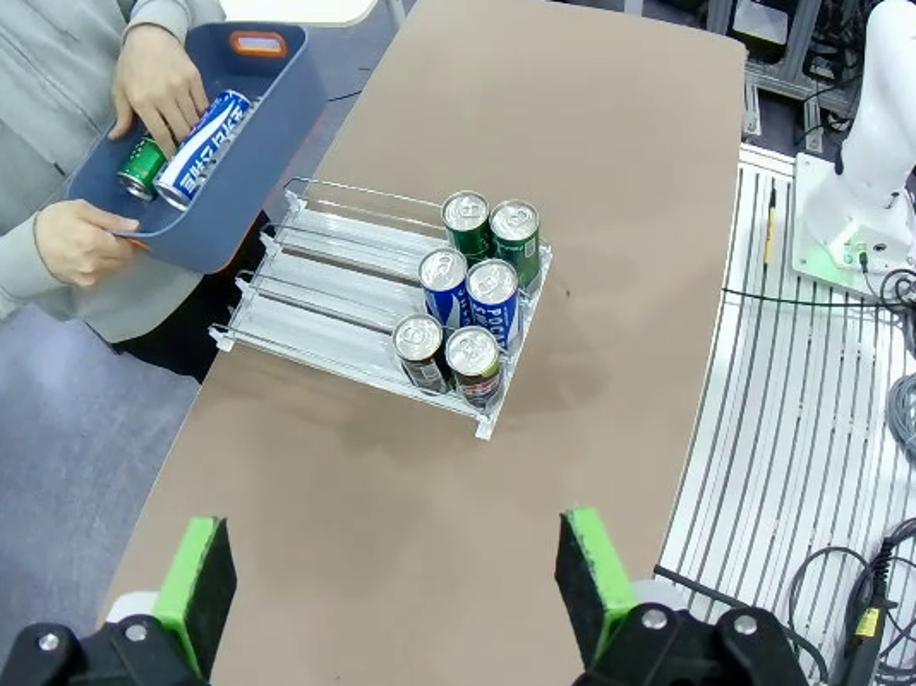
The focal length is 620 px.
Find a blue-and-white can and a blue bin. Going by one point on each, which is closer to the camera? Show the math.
Blue-and-white can: pixel (491, 280), depth ≈ 60.4 cm
Blue bin: pixel (235, 57), depth ≈ 70.8 cm
Compare the depths: 60.4 < 70.8
Answer: blue-and-white can
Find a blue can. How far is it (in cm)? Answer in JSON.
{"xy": [182, 177], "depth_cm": 60.9}
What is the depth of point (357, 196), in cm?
86.3
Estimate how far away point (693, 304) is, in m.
0.70
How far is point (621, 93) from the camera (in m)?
0.85
